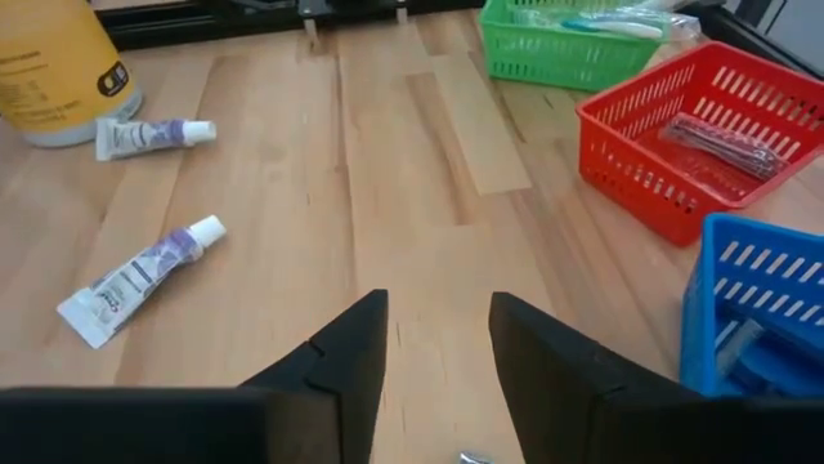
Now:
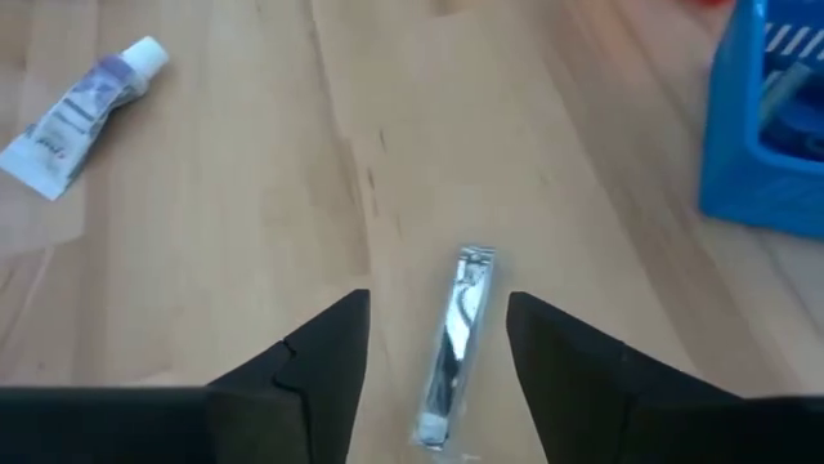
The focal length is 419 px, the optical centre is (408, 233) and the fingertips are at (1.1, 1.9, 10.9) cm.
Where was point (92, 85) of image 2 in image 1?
[158, 253]
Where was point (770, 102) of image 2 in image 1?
[730, 350]
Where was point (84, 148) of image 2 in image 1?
[135, 305]
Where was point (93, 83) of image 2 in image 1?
[160, 251]
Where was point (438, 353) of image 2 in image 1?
out of view
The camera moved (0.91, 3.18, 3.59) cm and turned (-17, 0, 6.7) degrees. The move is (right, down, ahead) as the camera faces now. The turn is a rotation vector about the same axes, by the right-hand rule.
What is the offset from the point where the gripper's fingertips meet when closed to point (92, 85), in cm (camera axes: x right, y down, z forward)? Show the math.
Match in image 1: (158, 253)
Lens distortion: small
Corrected for the turn = (158, 253) rotated by (17, 0, -6.7) degrees = (150, 157)
Disparity in y = 157 - 85 = 72 px
Pixels from centre = 157 - 233 = -76 px
Depth = (focal length * move down - pixels from centre * move ahead) / disparity = (419 * 3.18 - (-76) * 3.59) / 72 = (1332.42 - (-272.84)) / 72 = 1605.26 / 72 = 22.3 cm
Right of the camera ~ -17.1 cm
Down from the camera ~ -7.9 cm
From the fingertips = (right, down, depth) - fingertips = (-17.1, -7.9, 22.3) - (1.1, 1.9, 10.9) = (-18.2, -9.8, 11.4) cm
Between the fingers? no
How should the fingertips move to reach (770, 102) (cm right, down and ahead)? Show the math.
Match in image 1: (730, 350)
Lens distortion: small
Corrected for the turn = (730, 350) rotated by (17, 0, -6.7) degrees = (726, 186)
Disparity in y = 186 - 102 = 84 px
Pixels from centre = 186 - 233 = -47 px
Depth = (focal length * move down - pixels from centre * move ahead) / disparity = (419 * 3.18 - (-47) * 3.59) / 84 = (1332.42 - (-168.73)) / 84 = 1501.15 / 84 = 17.9 cm
Right of the camera ~ 15.7 cm
Down from the camera ~ -5.7 cm
From the fingertips = (right, down, depth) - fingertips = (15.7, -5.7, 17.9) - (1.1, 1.9, 10.9) = (14.6, -7.6, 7.0) cm
Between the fingers? no
